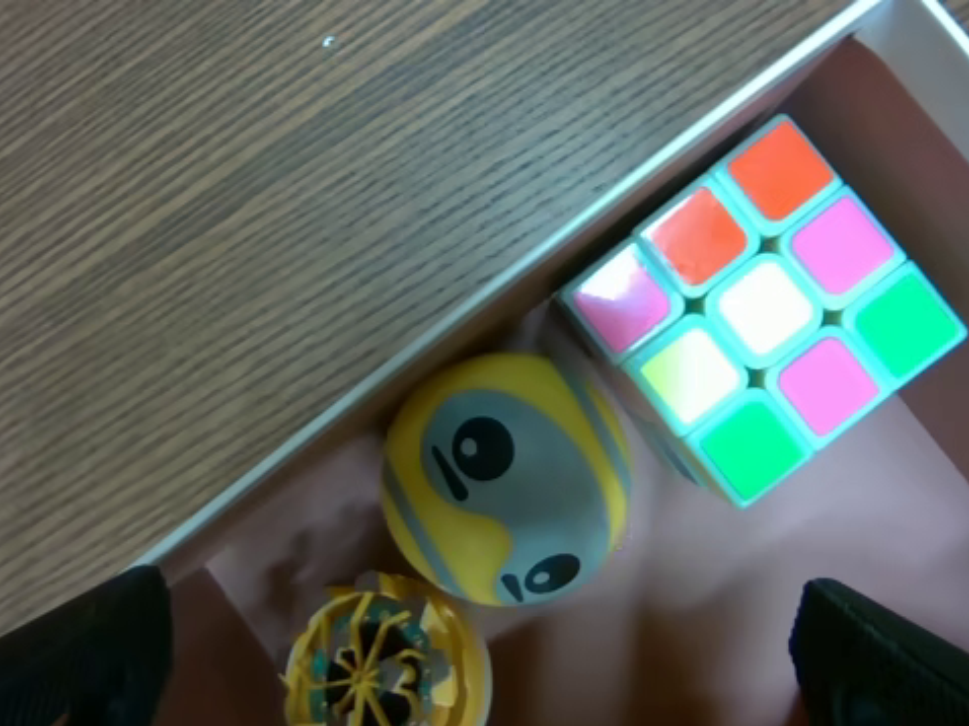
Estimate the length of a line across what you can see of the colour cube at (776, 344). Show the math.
Real size ≈ 5.6 cm
Endpoints: (666, 205), (845, 431)
Apparent size = √((845 - 666)² + (431 - 205)²) = 288 px
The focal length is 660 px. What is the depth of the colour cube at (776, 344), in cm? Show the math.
Distance from the camera = focal length · real size / apparent size = 660 · 5.6 / 288 = 12.8 cm
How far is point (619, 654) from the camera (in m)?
0.186
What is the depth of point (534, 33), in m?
0.187
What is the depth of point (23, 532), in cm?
19.9
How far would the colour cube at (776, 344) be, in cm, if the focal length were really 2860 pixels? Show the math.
Distance from the camera = focal length · real size / apparent size = 2860 · 5.6 / 288 = 55.6 cm
